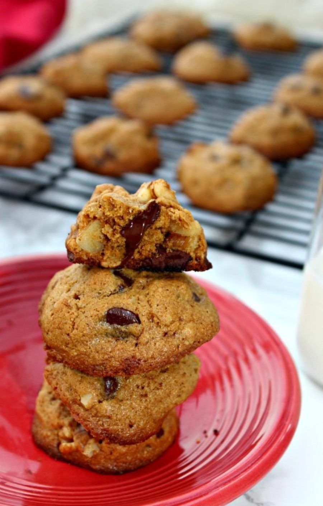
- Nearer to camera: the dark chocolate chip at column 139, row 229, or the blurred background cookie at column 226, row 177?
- the dark chocolate chip
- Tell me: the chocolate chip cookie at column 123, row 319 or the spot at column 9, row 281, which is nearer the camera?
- the chocolate chip cookie at column 123, row 319
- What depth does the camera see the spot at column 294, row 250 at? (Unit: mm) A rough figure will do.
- 578 mm
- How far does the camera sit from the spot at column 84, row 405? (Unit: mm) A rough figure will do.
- 353 mm
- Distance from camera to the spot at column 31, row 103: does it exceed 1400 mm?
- no
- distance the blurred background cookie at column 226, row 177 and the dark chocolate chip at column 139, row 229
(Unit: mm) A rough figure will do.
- 274 mm
